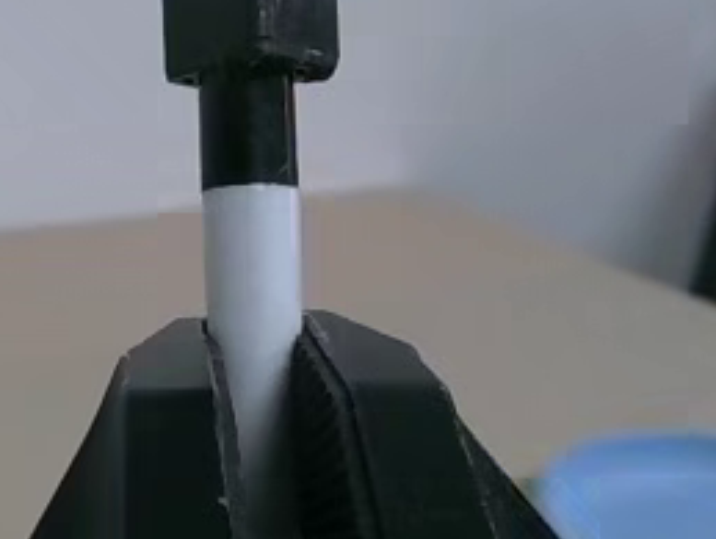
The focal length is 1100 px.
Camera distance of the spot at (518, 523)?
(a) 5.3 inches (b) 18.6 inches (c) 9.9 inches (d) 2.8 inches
d
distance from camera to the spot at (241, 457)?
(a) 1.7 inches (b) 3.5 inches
b
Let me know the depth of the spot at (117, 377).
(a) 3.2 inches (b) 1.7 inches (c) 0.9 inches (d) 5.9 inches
a
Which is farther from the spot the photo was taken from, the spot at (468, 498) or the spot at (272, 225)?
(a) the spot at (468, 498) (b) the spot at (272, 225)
b
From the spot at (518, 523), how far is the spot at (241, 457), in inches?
1.0 inches
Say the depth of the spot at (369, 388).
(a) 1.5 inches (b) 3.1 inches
b
